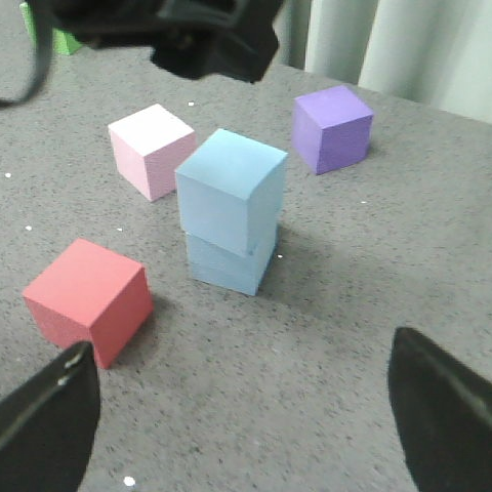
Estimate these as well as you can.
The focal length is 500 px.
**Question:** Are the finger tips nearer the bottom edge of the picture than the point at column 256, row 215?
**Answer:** yes

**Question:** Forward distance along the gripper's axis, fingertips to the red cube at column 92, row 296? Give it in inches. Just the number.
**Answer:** 8.5

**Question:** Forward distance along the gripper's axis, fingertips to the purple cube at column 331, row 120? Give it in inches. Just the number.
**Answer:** 16.0

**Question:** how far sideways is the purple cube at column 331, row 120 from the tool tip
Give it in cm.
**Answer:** 8.5 right

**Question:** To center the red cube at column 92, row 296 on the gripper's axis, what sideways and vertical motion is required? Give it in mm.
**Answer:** 106 left; 93 down

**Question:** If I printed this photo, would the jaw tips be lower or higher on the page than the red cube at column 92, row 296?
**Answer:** lower

